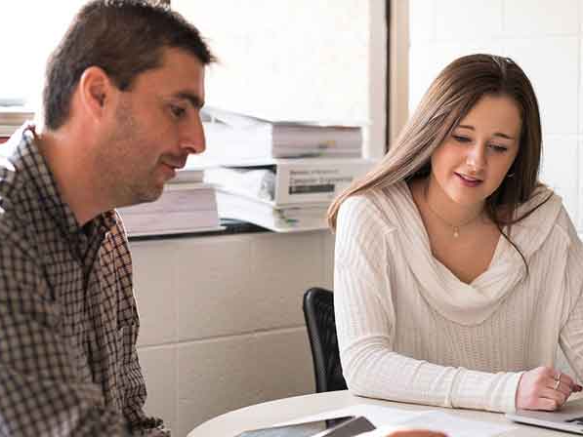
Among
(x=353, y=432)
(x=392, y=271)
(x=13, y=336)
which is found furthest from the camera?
(x=392, y=271)

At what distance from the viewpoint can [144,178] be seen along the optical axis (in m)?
1.54

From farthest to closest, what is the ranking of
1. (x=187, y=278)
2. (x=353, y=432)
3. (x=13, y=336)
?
(x=187, y=278), (x=353, y=432), (x=13, y=336)

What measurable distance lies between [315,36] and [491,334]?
126 cm

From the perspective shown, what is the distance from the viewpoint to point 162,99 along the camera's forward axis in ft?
5.01

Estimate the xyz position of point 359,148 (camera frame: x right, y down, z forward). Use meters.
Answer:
(0.19, -0.20, 3.05)

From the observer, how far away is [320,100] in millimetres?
3300

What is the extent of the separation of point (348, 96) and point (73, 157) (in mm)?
1912

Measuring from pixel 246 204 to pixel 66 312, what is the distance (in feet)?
4.56

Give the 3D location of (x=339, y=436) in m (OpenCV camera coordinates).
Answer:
(0.07, 0.34, 1.68)

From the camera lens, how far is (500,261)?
7.76 ft

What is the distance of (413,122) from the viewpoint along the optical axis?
7.73 ft

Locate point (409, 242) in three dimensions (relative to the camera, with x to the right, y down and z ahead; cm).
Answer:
(25, 5, 232)

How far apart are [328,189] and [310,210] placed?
0.08m

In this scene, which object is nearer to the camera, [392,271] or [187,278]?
[392,271]

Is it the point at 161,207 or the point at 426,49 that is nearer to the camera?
the point at 161,207

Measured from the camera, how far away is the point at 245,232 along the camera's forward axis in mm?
2876

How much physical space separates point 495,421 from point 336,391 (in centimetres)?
43

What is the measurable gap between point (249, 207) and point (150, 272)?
36cm

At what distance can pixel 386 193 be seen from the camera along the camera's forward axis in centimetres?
240

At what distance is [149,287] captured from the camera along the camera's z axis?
8.77ft

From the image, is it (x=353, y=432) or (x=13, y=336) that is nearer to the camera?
(x=13, y=336)

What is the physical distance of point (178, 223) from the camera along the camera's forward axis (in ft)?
8.85
